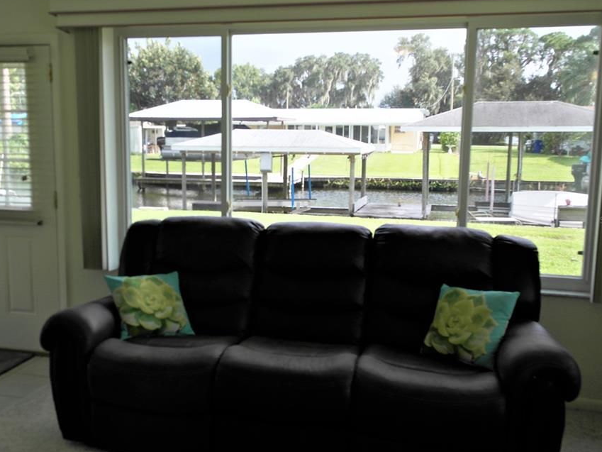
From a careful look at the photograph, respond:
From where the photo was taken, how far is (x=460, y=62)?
3.25 meters

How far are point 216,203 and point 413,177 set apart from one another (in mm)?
1233

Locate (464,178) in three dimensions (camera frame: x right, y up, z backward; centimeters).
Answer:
(92, 27, -332)

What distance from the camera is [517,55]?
3.17m

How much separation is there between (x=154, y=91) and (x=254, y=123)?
69 cm

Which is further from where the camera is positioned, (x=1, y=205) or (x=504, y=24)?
(x=1, y=205)

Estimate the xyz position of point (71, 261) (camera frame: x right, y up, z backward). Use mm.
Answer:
(-1517, -235, -3783)

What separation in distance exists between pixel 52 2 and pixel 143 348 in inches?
85.4

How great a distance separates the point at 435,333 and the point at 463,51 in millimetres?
1580

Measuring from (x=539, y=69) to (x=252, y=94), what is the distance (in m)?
1.62

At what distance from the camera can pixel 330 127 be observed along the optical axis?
346 cm

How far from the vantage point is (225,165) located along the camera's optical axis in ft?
11.7

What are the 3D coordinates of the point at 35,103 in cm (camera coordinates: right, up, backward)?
(-171, 79, -366)

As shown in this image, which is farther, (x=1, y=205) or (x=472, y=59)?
(x=1, y=205)

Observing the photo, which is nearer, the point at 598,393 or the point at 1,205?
the point at 598,393

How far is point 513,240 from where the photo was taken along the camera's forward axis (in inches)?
114

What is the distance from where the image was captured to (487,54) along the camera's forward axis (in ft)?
10.5

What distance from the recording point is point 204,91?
11.7 ft

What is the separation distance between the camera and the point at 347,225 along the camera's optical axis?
308cm

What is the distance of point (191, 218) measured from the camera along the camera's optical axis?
325 cm

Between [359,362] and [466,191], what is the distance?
4.31 ft
